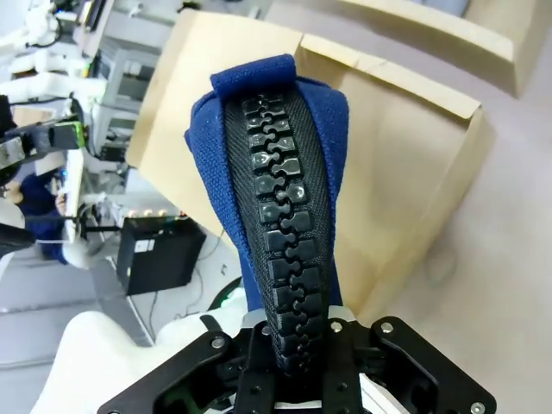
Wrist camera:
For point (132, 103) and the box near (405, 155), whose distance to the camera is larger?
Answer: That's point (132, 103).
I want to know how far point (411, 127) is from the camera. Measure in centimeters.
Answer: Approximately 28.8 centimeters.
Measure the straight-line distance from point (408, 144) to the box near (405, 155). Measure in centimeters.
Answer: Estimated: 1.2 centimeters.
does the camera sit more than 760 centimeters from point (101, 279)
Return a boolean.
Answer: False
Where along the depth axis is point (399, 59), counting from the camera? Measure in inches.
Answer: It's roughly 11.5 inches from the lens.
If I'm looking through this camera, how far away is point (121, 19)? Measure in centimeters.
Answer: It's roughly 162.8 centimeters from the lens.
